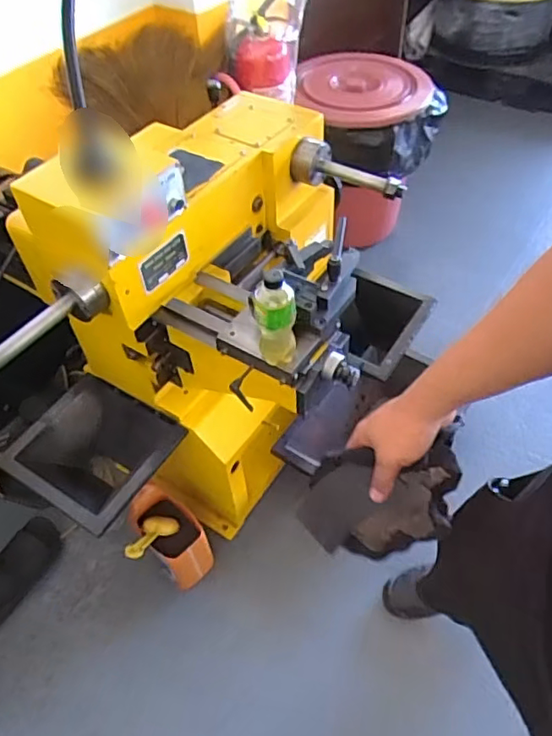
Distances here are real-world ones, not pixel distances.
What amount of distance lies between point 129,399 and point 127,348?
0.693 feet

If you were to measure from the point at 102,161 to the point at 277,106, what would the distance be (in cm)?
43.5

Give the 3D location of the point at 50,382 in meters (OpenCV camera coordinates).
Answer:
(-0.611, 0.039, 1.572)

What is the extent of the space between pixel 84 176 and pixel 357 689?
1.117 meters

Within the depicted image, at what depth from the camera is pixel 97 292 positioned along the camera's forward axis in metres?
0.964

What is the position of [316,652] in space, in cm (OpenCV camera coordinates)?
(8.8, 61.5, 122.2)

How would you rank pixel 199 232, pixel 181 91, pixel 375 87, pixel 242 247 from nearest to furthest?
1. pixel 199 232
2. pixel 242 247
3. pixel 181 91
4. pixel 375 87

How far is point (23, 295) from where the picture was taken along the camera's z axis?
125.4 cm

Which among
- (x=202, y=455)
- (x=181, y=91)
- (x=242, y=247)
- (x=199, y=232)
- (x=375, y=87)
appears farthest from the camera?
(x=375, y=87)

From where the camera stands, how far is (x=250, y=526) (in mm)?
1404

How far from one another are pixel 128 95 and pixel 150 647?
137.2cm

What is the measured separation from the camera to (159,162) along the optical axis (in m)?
0.994

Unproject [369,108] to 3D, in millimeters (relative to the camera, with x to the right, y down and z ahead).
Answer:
(295, -813, 1777)

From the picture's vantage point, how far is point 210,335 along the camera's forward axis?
1004mm

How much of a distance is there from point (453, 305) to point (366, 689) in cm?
123.4

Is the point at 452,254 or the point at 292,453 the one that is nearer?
the point at 292,453

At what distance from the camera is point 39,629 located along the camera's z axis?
4.222ft

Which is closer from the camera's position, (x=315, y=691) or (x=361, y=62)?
(x=315, y=691)

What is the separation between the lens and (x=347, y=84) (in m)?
1.910

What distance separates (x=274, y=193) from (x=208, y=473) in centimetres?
68.1

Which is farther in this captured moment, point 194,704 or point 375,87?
point 375,87

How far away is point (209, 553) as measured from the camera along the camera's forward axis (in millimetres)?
1353

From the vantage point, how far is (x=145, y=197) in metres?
1.043
